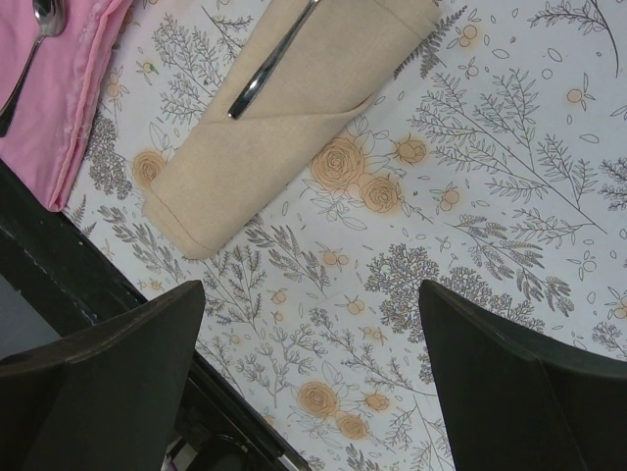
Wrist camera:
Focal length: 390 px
the longer silver spoon @ (260, 78) from gripper fingertips (inches) = 7.3
the small silver spoon @ (51, 17) distance to camera (inches) = 12.6
required lateral move for the small silver spoon @ (51, 17) = left
